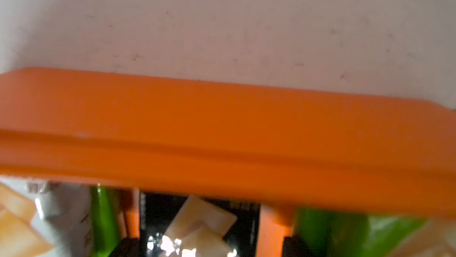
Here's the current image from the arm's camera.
1. Exchanging the black packet at <199, 234> with the white packet at <12, 229>, does the black packet at <199, 234> travel toward the image's left or right side?
1) left 2) right
1)
2. Suppose another picture is butted against this photo's left edge. Is the white packet at <12, 229> nearer that shared border than the opposite edge?
1) yes 2) no
1)
